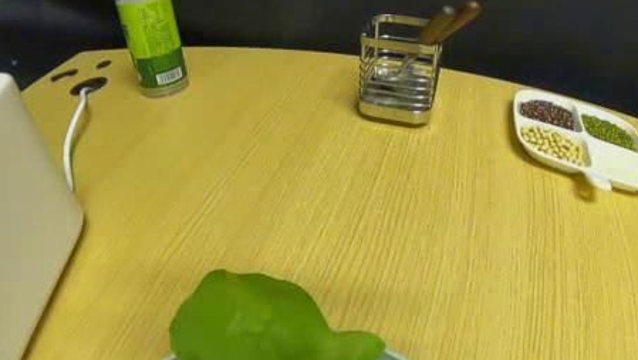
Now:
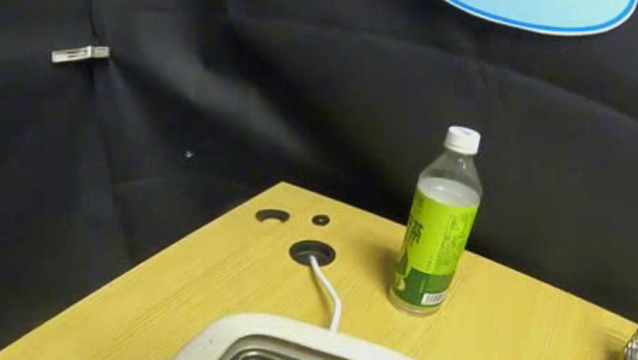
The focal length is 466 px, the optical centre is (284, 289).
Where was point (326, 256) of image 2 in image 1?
[97, 85]
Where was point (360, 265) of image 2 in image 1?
[125, 81]
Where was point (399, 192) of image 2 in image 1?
hidden
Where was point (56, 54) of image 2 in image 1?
out of view
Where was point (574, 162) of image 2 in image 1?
out of view
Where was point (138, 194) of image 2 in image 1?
out of view
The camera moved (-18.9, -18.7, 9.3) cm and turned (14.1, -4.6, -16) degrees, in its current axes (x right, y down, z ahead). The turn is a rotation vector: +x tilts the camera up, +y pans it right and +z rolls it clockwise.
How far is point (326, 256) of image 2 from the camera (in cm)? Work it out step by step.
Match in image 1: (97, 85)
Lens distortion: too large to triangulate
Depth by eye ≈ 57.2 cm
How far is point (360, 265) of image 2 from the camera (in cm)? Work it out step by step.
Match in image 1: (125, 81)
Lens distortion: too large to triangulate
Depth by eye ≈ 56.8 cm
